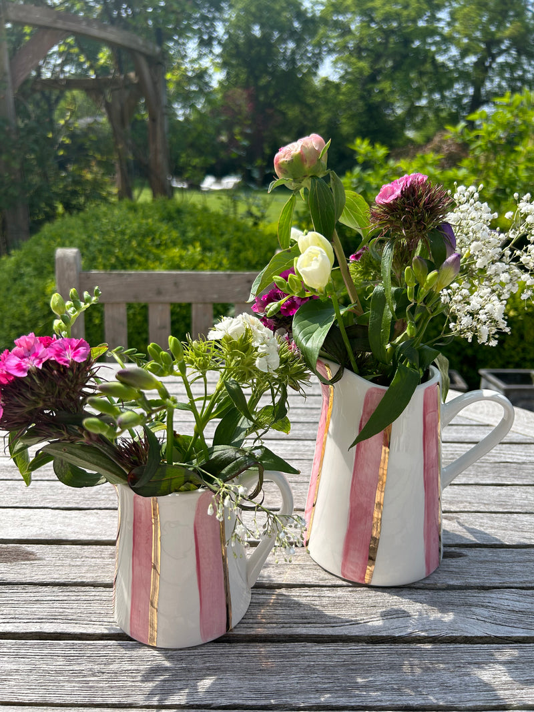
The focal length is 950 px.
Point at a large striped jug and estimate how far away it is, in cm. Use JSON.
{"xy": [384, 480], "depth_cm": 73.4}
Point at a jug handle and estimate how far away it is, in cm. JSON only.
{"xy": [265, 540], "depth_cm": 71.1}
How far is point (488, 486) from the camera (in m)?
0.90
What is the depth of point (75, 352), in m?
0.64
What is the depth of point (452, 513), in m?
0.85
